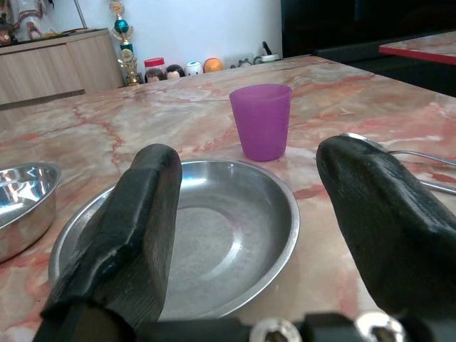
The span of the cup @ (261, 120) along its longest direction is 95 mm.
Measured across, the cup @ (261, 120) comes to 61 mm.
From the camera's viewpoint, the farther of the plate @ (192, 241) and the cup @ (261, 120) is the cup.
